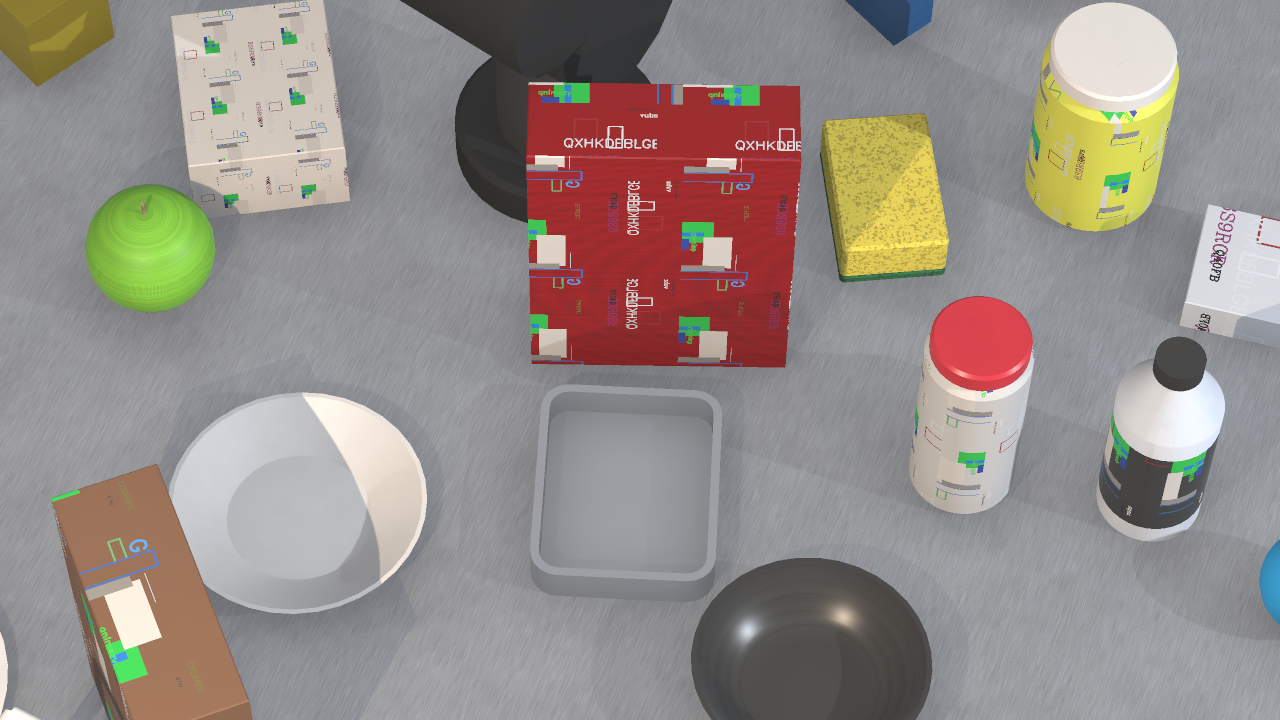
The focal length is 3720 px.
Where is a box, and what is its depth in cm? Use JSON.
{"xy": [260, 108], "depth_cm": 239.2}
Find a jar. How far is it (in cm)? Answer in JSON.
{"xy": [971, 404], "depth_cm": 218.8}
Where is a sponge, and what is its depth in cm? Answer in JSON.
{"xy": [883, 197], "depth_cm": 238.4}
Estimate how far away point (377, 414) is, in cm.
230.6
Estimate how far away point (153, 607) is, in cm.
202.3
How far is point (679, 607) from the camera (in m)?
2.258
